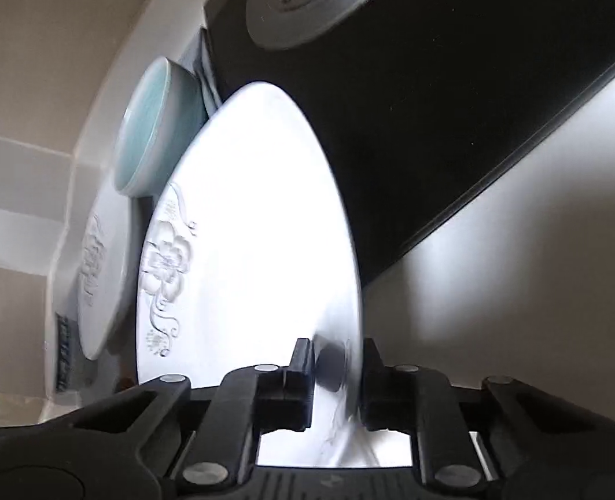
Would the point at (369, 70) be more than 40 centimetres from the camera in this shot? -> no
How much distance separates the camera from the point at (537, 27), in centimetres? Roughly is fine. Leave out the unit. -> 13
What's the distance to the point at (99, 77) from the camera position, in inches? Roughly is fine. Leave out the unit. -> 21
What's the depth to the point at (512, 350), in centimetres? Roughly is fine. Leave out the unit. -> 13
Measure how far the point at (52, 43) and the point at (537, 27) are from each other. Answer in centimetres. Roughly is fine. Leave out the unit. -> 60
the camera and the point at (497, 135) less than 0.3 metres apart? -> yes
